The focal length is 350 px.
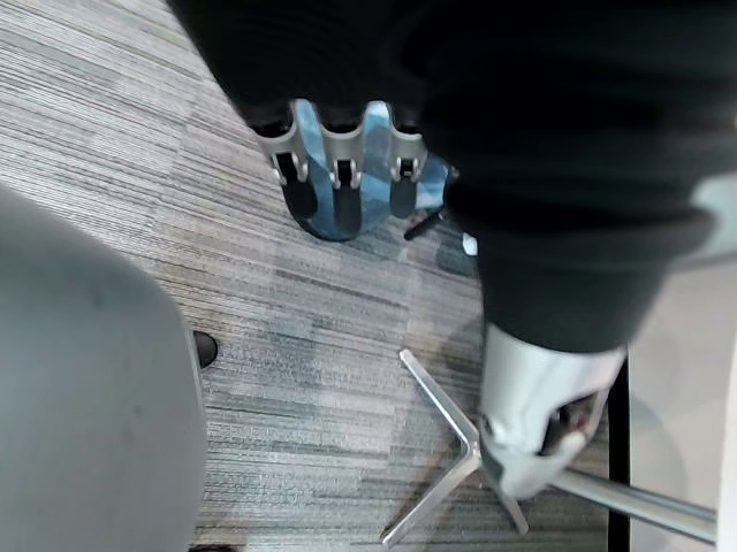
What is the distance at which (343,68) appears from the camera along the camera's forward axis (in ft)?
0.20

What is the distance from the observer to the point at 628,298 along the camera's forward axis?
5.2 cm

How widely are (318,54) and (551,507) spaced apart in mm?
933

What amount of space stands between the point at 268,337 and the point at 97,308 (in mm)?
481

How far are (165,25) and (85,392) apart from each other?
727 mm

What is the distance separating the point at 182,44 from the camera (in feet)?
1.91

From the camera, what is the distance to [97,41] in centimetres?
52.7

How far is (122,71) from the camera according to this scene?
0.54m

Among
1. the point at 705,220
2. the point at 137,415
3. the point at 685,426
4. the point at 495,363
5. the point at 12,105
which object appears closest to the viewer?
the point at 705,220

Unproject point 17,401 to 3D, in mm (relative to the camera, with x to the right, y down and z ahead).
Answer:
(-77, 25, 73)

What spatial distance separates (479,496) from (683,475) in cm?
41.5

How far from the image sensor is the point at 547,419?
2.64 inches

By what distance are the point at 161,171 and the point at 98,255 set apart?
515 mm

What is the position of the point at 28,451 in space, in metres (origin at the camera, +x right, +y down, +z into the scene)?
(-0.075, 0.035, 0.073)

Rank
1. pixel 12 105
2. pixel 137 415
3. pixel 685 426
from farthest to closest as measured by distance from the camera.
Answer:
pixel 685 426, pixel 12 105, pixel 137 415

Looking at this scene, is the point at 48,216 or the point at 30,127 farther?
the point at 30,127

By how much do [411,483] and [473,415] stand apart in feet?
0.60

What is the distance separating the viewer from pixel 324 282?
62.3 cm

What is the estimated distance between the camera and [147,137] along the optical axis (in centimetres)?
53.5

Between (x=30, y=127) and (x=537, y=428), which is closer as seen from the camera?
(x=537, y=428)

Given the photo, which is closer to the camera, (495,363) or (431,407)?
(495,363)

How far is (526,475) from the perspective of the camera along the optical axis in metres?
0.08

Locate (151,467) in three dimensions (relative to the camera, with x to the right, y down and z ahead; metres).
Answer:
(-0.066, 0.053, 0.101)
